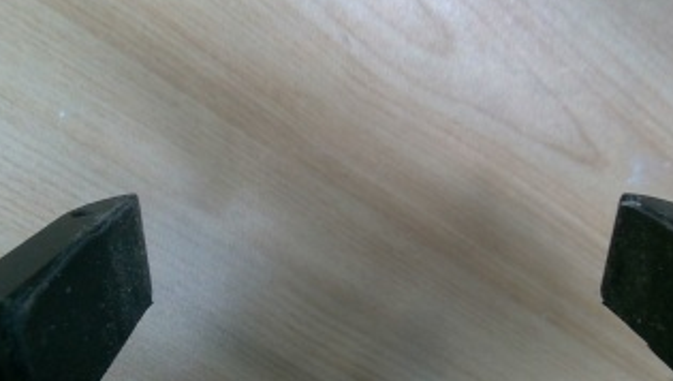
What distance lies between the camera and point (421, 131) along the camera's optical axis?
11.2cm

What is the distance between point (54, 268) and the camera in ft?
0.203

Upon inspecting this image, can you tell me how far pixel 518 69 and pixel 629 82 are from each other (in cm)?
2.8

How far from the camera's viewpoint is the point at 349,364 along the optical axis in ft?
0.416

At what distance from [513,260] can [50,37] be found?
0.124 m

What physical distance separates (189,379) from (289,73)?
0.283 feet

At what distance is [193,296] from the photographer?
12.2 centimetres

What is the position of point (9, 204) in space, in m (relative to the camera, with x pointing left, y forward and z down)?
(0.080, 0.116, 0.003)

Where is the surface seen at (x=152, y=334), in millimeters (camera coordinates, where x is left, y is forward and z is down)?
(49, 124, 38)

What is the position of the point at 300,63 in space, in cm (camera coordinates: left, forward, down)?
(0.8, 10.9, -3.0)

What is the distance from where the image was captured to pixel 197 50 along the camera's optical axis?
10.8cm

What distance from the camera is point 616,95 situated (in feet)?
0.363

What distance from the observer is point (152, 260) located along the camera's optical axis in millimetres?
120

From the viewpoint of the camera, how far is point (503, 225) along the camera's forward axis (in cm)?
11.8

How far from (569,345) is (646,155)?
5.5 centimetres

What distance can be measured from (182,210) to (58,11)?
0.172 ft

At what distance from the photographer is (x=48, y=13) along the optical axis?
106 mm
